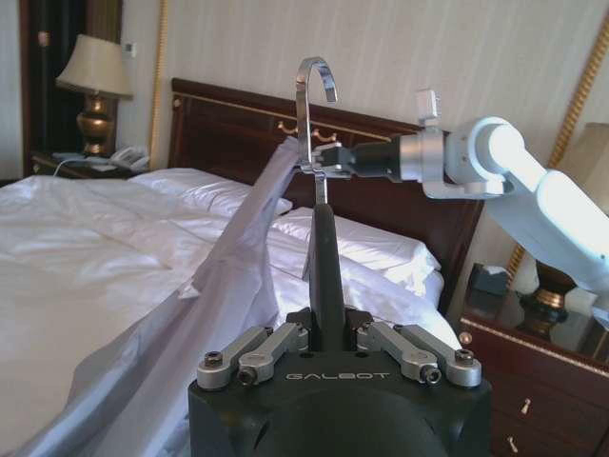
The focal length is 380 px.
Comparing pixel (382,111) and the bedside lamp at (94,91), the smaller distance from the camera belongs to pixel (382,111).
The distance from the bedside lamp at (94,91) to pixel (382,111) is 5.9 ft.
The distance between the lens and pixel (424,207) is 6.1 ft.
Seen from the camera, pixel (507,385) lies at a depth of 4.4 ft.
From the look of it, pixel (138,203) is 5.2 ft from the camera.
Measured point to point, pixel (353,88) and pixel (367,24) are 1.0 ft apart.
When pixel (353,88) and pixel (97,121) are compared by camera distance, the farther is pixel (97,121).
